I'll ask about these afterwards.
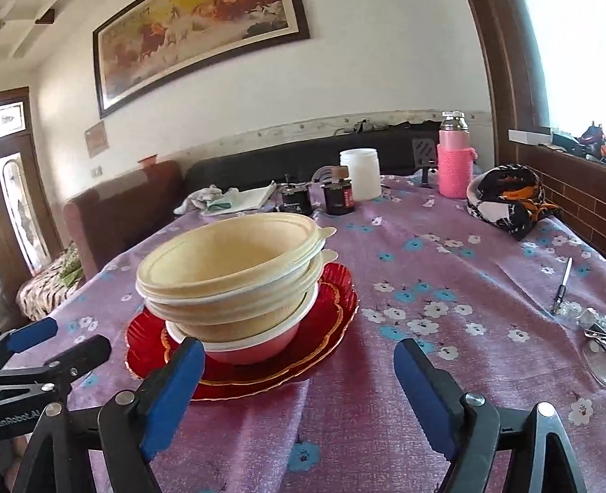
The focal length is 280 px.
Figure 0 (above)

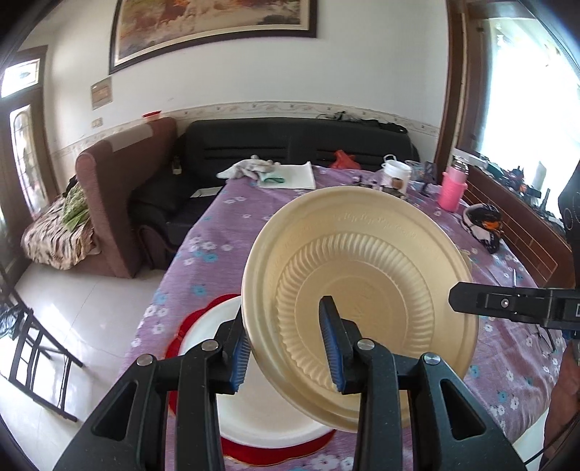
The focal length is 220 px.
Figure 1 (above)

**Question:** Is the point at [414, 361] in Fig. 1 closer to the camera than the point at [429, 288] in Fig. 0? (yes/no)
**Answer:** Yes

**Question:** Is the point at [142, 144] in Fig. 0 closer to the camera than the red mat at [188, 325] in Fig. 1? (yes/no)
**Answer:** No

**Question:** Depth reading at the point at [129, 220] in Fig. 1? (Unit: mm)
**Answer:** Approximately 1167 millimeters

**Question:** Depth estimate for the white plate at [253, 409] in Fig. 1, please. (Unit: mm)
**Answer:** Approximately 189 millimeters

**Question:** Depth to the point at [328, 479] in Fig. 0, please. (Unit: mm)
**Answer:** Approximately 119 millimeters

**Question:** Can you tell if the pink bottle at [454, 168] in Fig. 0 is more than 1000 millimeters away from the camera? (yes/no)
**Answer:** No

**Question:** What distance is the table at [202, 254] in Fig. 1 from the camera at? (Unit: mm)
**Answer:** Approximately 384 millimeters

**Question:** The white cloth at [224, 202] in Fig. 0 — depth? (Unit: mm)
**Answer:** Approximately 749 millimeters

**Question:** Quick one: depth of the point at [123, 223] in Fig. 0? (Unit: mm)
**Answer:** Approximately 1402 millimeters

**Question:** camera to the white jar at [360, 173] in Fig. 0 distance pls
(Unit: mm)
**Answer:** Approximately 582 millimeters

